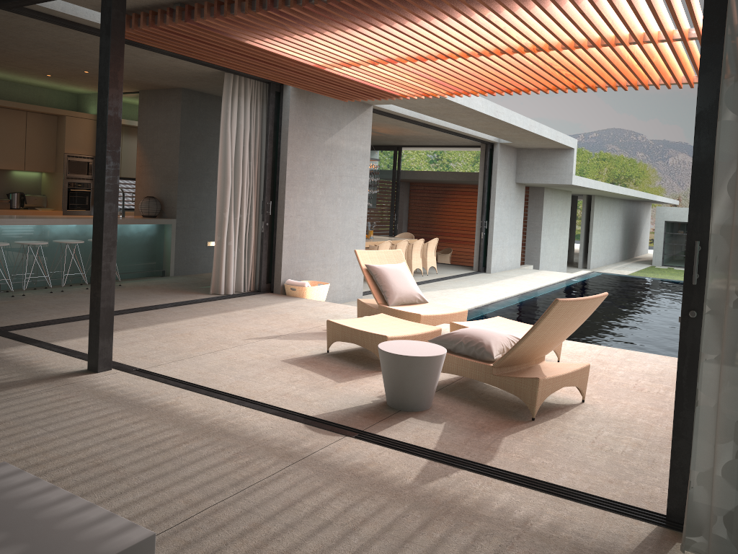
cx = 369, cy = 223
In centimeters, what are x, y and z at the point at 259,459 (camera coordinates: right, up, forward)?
(-57, -122, 331)

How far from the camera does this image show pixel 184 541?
250cm

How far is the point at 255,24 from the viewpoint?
534 cm

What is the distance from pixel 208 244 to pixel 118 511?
320 inches

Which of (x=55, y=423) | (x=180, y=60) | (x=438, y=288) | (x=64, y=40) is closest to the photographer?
(x=55, y=423)

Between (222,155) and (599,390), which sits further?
(222,155)

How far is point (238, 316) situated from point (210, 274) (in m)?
3.49

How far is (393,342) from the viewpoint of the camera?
4.52m

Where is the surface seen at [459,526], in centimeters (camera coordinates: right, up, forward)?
(39, -130, 273)

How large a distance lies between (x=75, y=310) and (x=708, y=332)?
20.7 ft

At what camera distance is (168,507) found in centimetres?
276

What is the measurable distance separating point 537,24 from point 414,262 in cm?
935

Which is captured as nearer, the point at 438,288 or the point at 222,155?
the point at 222,155

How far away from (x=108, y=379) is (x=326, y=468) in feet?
6.87

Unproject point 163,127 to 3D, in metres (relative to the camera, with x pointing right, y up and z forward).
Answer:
(-3.28, 1.53, 10.15)

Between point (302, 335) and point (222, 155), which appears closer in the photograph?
point (302, 335)

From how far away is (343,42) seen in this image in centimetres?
569

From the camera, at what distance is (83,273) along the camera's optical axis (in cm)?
887

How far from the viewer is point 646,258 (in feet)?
112

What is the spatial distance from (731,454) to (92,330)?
13.4ft

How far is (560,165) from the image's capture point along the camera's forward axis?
54.0 ft

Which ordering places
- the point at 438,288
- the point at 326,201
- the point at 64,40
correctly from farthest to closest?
the point at 438,288 → the point at 326,201 → the point at 64,40

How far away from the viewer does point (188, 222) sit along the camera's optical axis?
10215mm
